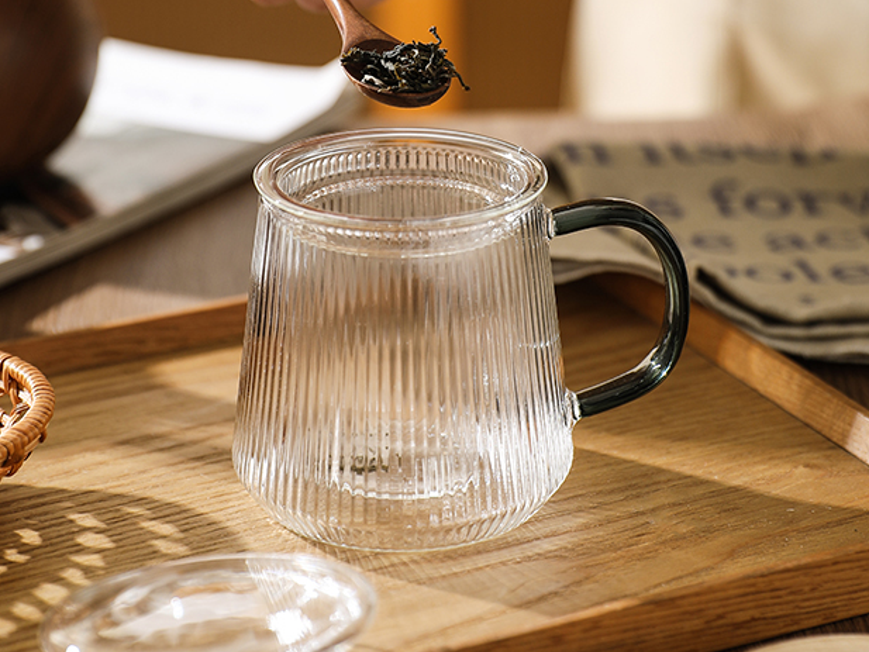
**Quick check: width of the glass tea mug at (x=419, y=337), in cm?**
About 11.1 cm, judging by the image.

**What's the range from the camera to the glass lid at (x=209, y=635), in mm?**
Around 496 mm.

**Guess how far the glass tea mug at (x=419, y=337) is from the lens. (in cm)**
54.3 cm from the camera.

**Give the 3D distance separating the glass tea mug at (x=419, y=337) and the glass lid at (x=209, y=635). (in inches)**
Roughly 3.9 in.

